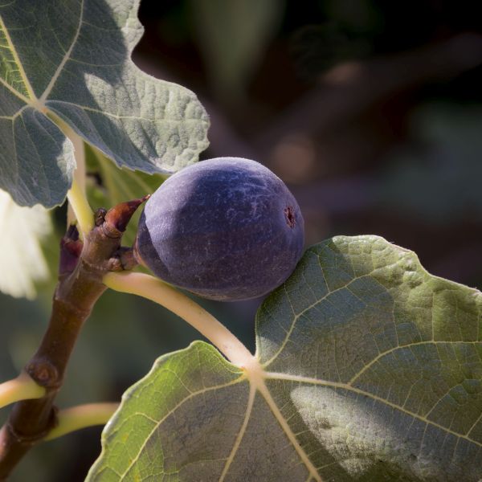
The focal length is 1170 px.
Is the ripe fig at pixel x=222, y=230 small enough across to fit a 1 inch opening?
nope

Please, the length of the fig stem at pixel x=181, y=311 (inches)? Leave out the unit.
2.0

